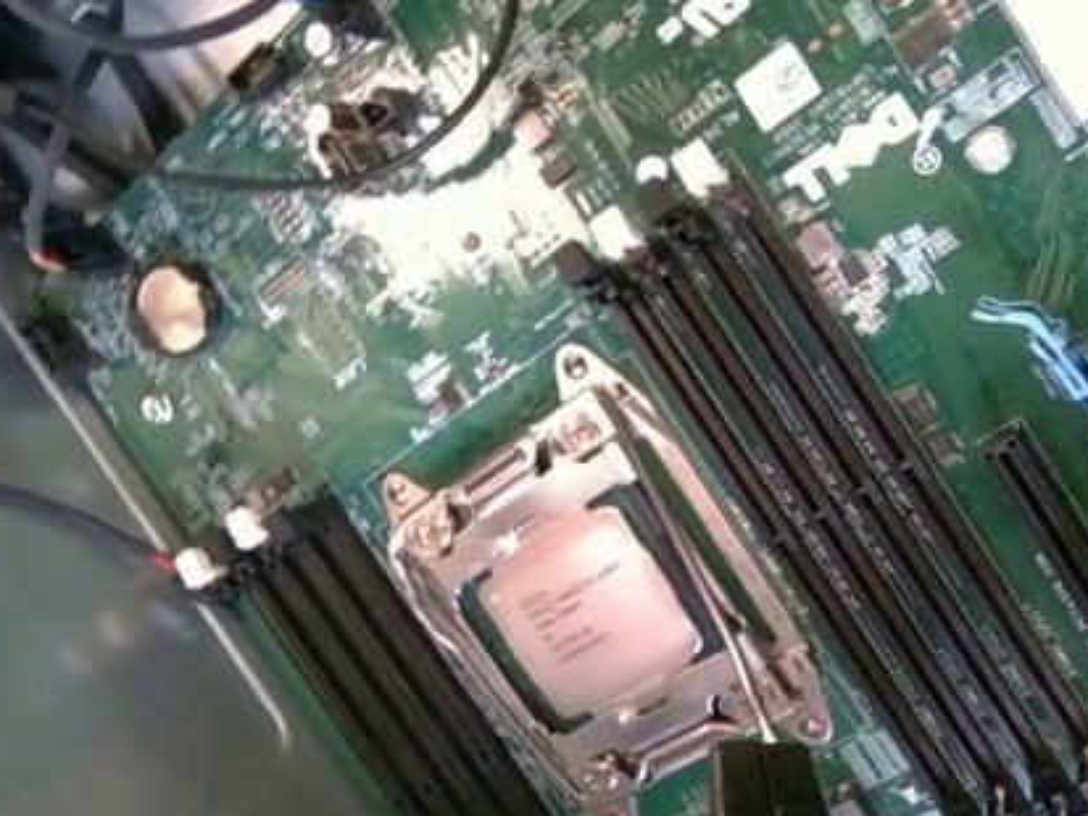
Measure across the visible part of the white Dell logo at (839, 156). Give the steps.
True size ≈ 2.8 cm
Edge pixels: (785, 185), (918, 116)
Apparent size = √((918 − 785)² + (185 − 116)²) = 150 px
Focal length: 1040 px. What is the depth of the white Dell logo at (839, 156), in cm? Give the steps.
Distance from the camera = focal length × true size / apparent size = 1040 × 2.8 / 150 = 19.4 cm
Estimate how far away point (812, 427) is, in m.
0.21
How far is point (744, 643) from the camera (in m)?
0.23
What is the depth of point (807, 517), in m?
0.21
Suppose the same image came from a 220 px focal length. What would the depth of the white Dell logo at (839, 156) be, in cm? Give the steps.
Distance from the camera = focal length × true size / apparent size = 220 × 2.8 / 150 = 4.1 cm
